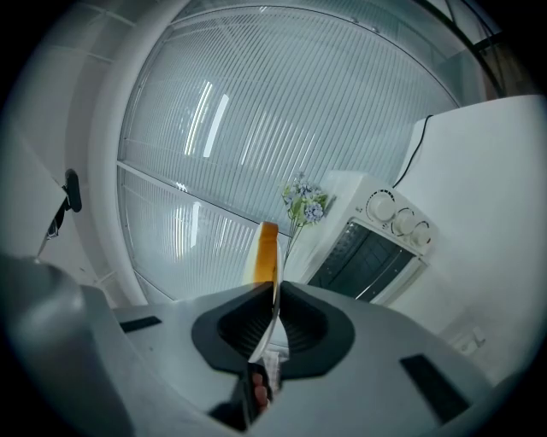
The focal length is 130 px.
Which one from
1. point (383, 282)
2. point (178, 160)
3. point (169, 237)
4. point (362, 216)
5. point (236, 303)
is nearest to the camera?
point (236, 303)

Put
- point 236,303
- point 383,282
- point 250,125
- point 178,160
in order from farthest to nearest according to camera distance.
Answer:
1. point 178,160
2. point 250,125
3. point 383,282
4. point 236,303

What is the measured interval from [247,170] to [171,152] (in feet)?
1.403

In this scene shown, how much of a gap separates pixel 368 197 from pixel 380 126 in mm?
423

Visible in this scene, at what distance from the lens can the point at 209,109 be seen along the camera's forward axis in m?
0.412

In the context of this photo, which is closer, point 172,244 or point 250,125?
point 250,125

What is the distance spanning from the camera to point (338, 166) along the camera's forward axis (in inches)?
16.37

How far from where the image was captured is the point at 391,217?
0.160 meters

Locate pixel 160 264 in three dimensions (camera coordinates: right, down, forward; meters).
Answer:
(-0.920, 0.371, 0.800)

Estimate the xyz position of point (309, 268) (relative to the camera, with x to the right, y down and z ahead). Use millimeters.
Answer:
(68, 99, 238)

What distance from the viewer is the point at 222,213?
543 mm

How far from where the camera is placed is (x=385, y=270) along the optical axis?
0.245 meters

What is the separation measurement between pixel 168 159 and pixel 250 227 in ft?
1.799

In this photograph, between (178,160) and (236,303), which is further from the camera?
(178,160)

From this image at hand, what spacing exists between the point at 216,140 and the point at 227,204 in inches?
10.75

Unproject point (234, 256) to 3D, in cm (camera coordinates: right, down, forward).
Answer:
(-20.2, 19.3, 61.5)

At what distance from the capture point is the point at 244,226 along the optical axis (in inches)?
21.60

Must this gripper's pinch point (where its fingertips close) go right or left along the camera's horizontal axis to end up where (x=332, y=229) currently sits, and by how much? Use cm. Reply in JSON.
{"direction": "right", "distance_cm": 10.2}

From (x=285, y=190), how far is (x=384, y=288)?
0.367m

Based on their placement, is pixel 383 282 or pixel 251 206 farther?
pixel 251 206

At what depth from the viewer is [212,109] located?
41.2 centimetres

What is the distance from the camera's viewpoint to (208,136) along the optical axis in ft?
1.480

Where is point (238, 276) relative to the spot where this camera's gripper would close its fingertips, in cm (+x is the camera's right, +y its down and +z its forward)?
(-19.6, 26.7, 55.2)

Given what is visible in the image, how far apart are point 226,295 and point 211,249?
25.45 inches

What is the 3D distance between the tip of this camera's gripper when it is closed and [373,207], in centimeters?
18.3

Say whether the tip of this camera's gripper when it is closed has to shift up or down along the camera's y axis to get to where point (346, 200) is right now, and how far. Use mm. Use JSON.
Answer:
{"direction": "up", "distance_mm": 81}

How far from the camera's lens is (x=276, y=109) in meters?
0.388
